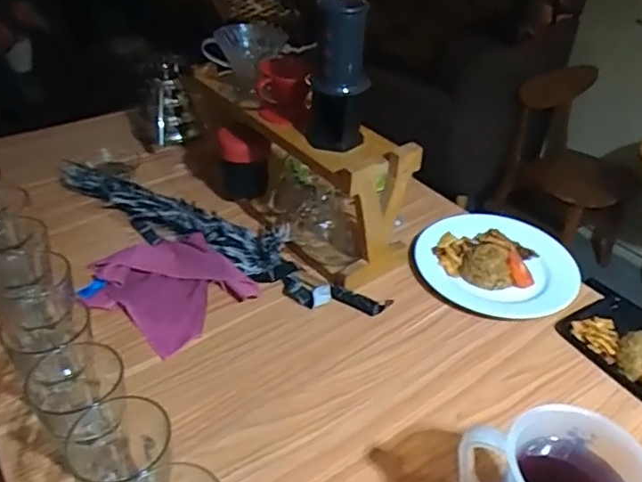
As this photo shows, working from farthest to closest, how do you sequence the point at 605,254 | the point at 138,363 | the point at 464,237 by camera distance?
the point at 605,254, the point at 464,237, the point at 138,363

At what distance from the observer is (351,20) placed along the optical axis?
0.696 meters

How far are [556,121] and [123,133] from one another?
2.024 meters

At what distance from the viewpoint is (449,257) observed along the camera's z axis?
0.912m

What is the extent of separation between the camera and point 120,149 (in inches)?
45.26

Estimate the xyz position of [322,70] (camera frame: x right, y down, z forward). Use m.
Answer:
(0.003, -0.223, 0.739)

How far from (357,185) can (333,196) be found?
174 millimetres

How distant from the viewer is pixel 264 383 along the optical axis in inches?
28.28

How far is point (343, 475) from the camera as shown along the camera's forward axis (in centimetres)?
61.9

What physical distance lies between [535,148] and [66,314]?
2403 millimetres

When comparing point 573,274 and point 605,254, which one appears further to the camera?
point 605,254

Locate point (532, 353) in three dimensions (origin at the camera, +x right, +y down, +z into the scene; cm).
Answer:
(29.4, 15.6, 77.1)

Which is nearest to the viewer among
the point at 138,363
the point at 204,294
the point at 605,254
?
the point at 138,363

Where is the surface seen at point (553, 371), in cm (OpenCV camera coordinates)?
(31.2, 17.4, 74.5)

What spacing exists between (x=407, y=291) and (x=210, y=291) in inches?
11.68

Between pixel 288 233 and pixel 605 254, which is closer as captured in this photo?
pixel 288 233

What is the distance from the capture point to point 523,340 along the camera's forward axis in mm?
792

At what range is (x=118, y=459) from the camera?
57.8cm

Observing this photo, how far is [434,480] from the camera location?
618 mm

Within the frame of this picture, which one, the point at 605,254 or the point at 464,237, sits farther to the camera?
the point at 605,254

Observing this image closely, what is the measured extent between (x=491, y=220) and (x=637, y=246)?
1.982 metres

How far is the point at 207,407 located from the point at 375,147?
0.413 metres

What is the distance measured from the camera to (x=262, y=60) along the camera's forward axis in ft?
3.056
